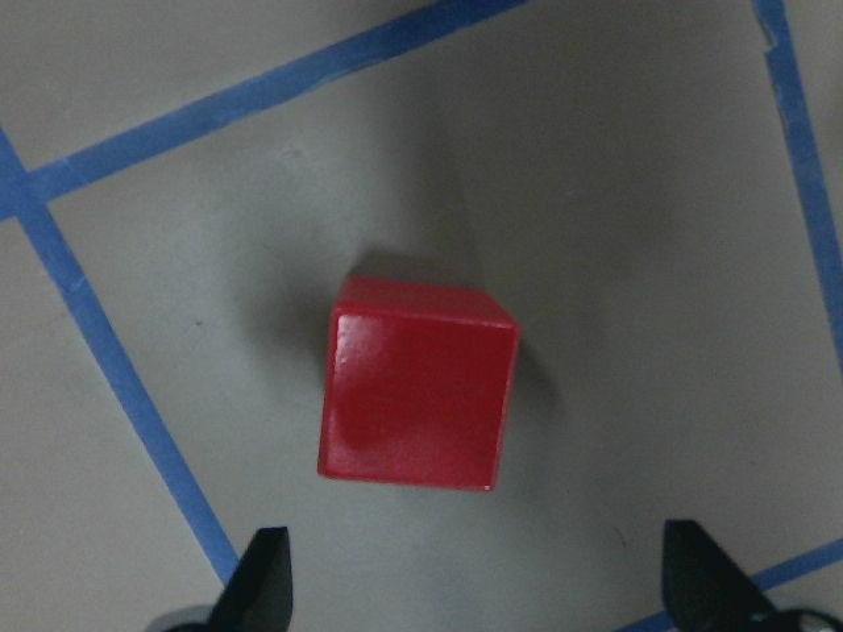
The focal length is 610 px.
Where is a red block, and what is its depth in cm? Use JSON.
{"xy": [419, 354], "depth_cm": 15.7}
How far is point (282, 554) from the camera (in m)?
0.139
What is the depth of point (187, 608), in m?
0.224
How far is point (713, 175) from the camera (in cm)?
20.2
